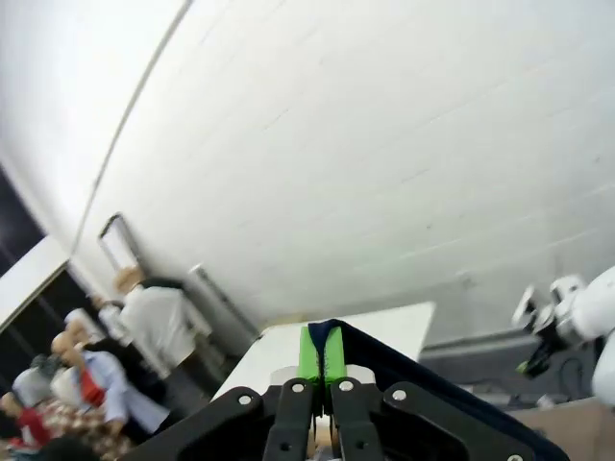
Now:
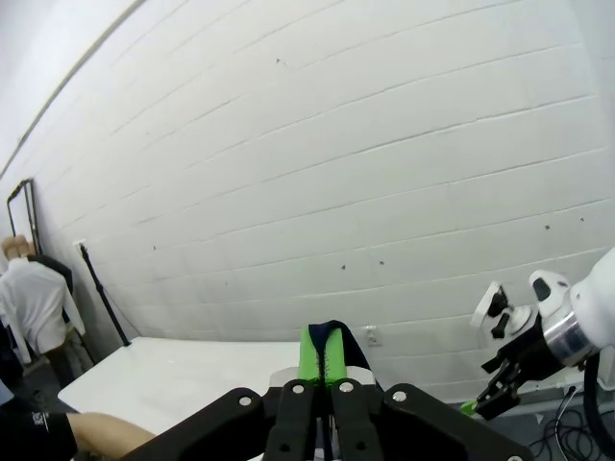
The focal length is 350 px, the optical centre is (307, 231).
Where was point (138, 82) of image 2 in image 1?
[195, 111]
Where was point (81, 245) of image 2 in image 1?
[198, 269]
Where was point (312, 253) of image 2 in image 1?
[399, 220]
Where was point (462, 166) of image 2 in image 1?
[510, 123]
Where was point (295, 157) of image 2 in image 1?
[362, 146]
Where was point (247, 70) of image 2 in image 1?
[294, 80]
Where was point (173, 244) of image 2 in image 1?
[274, 238]
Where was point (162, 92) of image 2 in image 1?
[222, 116]
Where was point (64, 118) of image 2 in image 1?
[133, 157]
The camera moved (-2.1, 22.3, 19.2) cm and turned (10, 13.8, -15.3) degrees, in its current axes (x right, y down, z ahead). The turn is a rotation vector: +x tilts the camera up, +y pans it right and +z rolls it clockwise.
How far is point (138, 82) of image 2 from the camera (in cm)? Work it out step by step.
In image 1: (195, 111)
Lens distortion: too large to triangulate
Estimated depth ≈ 164.1 cm
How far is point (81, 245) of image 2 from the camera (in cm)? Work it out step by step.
In image 1: (198, 269)
Lens distortion: too large to triangulate
Estimated depth ≈ 142.0 cm
